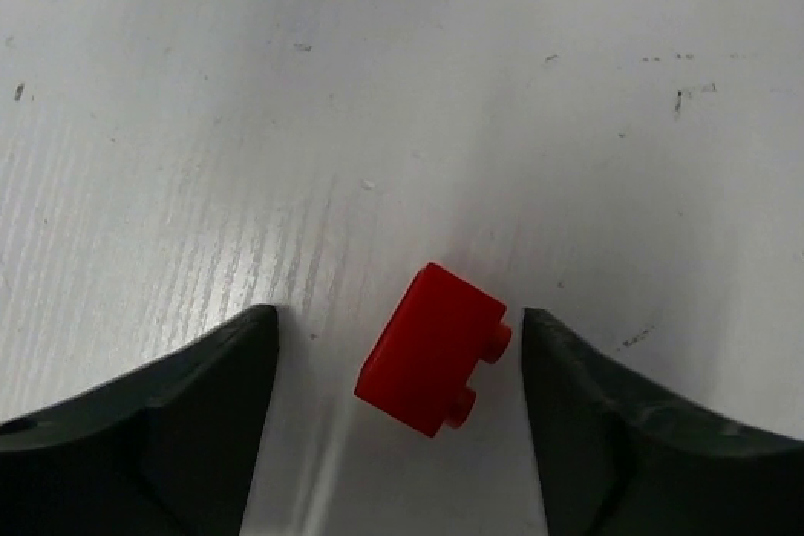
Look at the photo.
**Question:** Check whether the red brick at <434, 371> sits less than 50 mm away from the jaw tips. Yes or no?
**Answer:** Yes

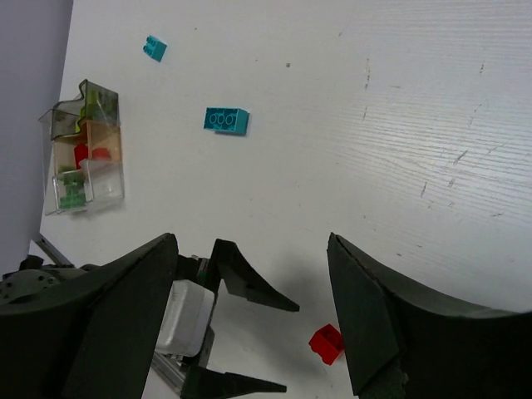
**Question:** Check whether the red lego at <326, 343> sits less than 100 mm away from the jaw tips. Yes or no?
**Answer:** No

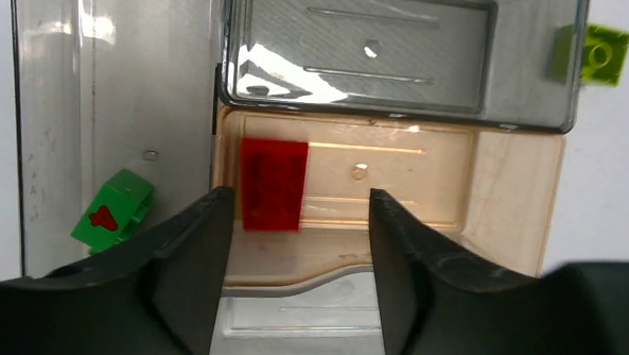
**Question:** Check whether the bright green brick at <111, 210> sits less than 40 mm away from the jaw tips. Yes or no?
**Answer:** No

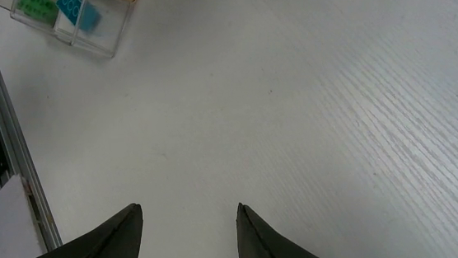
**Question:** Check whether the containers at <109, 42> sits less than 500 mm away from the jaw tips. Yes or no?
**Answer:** Yes

